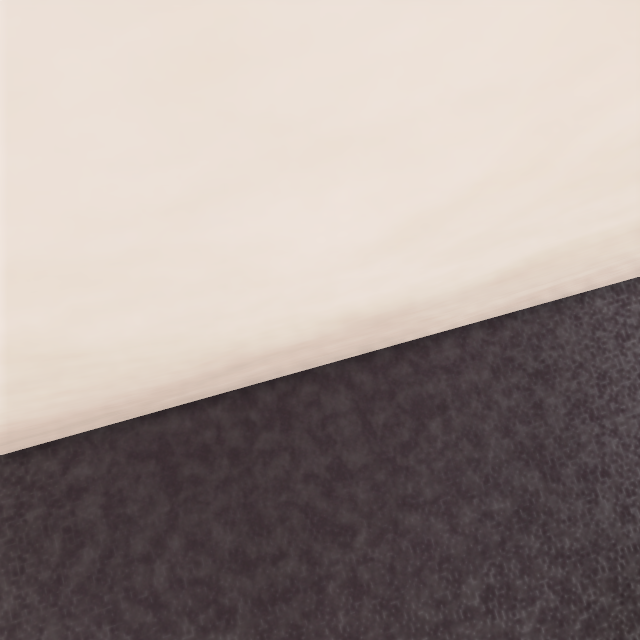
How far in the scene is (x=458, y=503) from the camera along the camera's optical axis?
3.894 feet

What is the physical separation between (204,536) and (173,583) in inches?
4.61

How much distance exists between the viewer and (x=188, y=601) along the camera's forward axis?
110.5 centimetres

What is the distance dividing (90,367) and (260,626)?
959 mm

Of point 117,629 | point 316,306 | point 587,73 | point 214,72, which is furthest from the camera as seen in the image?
point 117,629

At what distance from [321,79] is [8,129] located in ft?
0.233

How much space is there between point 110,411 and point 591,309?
1173 millimetres

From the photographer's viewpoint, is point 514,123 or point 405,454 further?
point 405,454

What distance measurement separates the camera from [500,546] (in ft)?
3.861

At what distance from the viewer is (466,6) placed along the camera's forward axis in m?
0.110

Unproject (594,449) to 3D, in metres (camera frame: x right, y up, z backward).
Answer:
(0.682, -0.322, -1.235)

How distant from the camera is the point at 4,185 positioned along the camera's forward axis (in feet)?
0.415

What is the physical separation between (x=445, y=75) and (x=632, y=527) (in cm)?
141.7

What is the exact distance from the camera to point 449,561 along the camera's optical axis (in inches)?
45.76

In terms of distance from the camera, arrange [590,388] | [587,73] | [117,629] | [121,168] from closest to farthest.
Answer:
1. [121,168]
2. [587,73]
3. [117,629]
4. [590,388]

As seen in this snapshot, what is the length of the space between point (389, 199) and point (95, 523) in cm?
116.8

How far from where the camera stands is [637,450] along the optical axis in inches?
48.93

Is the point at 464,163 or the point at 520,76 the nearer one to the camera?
the point at 520,76

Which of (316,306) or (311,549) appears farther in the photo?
(311,549)

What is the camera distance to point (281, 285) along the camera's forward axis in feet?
1.021

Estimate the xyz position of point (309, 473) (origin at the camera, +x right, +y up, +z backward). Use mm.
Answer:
(-25, -362, -1173)

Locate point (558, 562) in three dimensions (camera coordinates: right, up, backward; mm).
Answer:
(567, -576, -1181)

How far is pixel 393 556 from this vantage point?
115.5 cm
